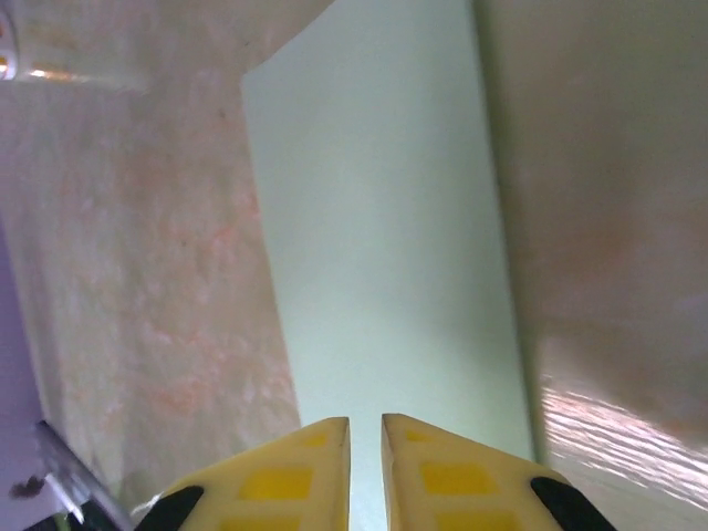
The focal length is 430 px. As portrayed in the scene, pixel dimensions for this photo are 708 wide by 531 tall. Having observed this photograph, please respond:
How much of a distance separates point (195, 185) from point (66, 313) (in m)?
0.280

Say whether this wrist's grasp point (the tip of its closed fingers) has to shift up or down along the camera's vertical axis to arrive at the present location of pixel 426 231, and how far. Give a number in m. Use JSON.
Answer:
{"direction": "up", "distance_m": 0.046}

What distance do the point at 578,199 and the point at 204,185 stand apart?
0.516 feet

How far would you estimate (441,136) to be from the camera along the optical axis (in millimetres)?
115

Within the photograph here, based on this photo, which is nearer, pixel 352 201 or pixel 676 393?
pixel 676 393

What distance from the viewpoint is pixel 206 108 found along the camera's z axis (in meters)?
0.185

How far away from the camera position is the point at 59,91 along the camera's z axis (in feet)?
0.976

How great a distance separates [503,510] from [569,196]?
69 millimetres

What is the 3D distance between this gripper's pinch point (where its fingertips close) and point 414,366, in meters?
0.046

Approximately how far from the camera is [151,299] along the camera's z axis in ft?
0.849

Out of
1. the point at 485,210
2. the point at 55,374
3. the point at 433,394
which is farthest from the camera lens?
the point at 55,374

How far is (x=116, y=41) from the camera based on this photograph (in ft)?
0.747

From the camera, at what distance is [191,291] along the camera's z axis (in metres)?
0.223

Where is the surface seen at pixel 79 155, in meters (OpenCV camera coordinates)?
(-0.192, -0.077, 0.295)

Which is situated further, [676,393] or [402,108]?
[402,108]

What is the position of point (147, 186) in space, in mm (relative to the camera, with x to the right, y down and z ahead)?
(-115, -44, 235)

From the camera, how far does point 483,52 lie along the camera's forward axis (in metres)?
0.104

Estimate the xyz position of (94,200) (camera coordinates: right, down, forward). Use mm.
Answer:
(-179, -45, 291)

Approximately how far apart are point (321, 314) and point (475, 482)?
9.7cm

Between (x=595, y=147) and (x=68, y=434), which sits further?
(x=68, y=434)

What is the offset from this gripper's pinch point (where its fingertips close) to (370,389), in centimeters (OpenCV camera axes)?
(0.3, 0.7, 5.8)

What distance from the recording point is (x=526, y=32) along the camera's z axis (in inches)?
3.81

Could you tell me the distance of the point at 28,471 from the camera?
60.3 centimetres

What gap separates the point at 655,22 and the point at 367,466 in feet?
0.501

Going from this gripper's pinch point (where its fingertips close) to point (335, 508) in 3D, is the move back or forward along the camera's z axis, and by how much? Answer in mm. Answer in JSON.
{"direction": "back", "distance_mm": 29}

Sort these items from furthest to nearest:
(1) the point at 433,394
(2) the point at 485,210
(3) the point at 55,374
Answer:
(3) the point at 55,374 > (1) the point at 433,394 > (2) the point at 485,210

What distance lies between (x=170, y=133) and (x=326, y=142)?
106mm
